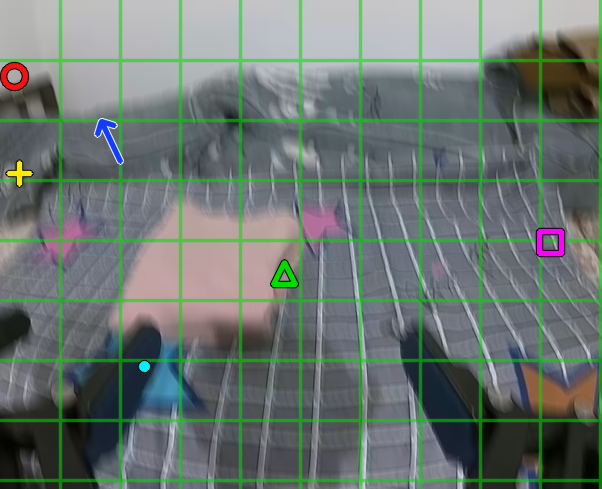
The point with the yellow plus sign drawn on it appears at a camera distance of 24.3 inches.
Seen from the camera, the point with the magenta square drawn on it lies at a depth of 16.7 inches.
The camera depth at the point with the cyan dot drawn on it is 3.7 inches.
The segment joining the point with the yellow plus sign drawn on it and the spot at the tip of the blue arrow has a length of 10.4 inches.
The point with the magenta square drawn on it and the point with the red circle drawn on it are 62.4 inches apart.
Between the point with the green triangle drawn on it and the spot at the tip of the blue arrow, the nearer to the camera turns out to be the point with the green triangle drawn on it.
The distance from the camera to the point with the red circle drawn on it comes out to 30.1 inches.
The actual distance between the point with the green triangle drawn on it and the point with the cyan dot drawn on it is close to 12.2 inches.
